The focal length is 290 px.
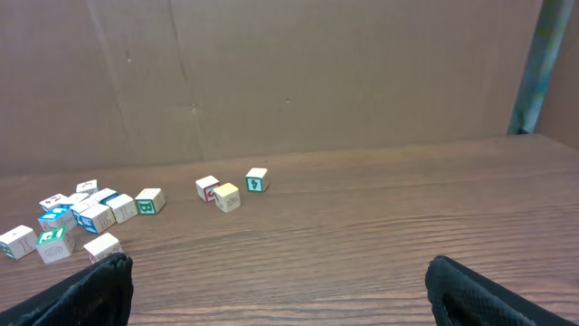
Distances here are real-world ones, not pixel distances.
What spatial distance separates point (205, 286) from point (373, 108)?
1.503 feet

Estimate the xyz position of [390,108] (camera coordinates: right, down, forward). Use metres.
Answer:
(0.213, -0.110, 0.602)

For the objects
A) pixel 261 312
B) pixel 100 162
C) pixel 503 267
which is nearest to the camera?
pixel 261 312

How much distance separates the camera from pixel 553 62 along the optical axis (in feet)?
1.86

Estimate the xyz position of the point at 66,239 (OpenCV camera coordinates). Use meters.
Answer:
(-0.292, 0.103, 0.385)

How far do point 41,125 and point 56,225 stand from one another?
0.30 meters

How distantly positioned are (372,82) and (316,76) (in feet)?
0.37

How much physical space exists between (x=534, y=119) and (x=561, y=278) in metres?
0.45

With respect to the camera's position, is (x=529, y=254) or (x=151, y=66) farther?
(x=151, y=66)

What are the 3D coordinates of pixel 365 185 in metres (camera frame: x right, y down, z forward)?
(0.133, 0.039, 0.494)

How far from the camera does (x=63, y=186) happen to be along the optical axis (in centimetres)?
58.2

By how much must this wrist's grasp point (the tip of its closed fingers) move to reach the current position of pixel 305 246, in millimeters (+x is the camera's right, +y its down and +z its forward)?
(24, 73, 278)

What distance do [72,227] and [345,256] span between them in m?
0.41

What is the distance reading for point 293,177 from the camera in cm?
53.8

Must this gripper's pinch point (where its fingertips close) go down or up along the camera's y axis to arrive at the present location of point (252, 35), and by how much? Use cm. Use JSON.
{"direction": "up", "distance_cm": 26.5}

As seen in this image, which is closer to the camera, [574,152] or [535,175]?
[535,175]

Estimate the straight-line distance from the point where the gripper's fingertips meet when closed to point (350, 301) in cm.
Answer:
23.5

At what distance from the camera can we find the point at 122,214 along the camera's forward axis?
17.63 inches

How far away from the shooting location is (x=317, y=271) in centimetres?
33.3

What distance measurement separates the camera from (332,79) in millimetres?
574

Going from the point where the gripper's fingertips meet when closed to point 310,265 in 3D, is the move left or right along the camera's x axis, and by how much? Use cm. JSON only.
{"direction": "right", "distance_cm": 2.8}

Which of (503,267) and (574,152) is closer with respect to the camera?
(503,267)

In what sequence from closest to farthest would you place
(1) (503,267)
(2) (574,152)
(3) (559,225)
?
(1) (503,267)
(3) (559,225)
(2) (574,152)

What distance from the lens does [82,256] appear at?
15.20 inches

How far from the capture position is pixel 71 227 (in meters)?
0.44

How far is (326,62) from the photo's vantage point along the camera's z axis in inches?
22.01

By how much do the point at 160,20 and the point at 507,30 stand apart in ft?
2.08
